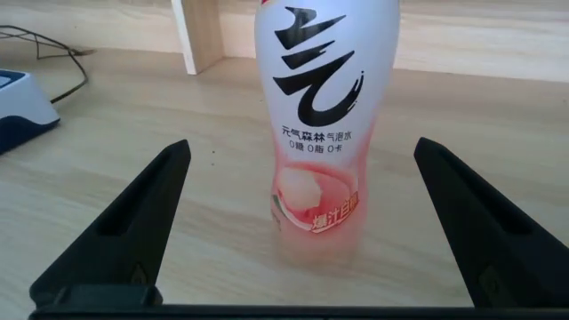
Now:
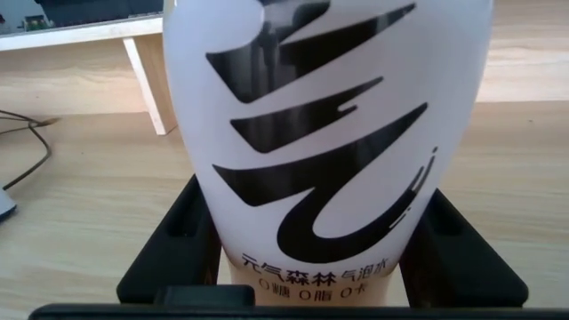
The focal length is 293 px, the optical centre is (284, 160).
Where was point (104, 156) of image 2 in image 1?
[138, 88]
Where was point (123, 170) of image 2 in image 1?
[155, 101]
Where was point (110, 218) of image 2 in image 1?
[143, 139]
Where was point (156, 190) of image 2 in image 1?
[185, 121]
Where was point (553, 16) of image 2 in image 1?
out of view
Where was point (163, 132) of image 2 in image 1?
[193, 72]
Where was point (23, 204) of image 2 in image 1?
[66, 119]
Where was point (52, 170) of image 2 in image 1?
[91, 94]
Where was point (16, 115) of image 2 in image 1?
[56, 42]
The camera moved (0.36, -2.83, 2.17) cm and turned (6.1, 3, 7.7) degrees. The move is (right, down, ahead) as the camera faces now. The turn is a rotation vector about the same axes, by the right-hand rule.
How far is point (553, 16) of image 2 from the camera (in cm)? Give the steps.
Same point in image 1: out of view, so can't triangulate
Depth: about 36.2 cm
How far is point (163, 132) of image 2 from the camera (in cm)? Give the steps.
Same point in image 1: (193, 72)
Lens distortion: small
Corrected for the turn = (193, 72) rotated by (-6.1, -3, -7.7) degrees = (169, 117)
Parallax in y = 117 - 132 = -15 px
Pixels from centre = 117 - 160 = -43 px
Depth = (focal length * move down - pixels from centre * move ahead) / parallax = (293 * (-2.83) - (-43) * 2.17) / (-15) = (-829.19 - (-93.31)) / (-15) = -735.88 / (-15) = 49.1 cm
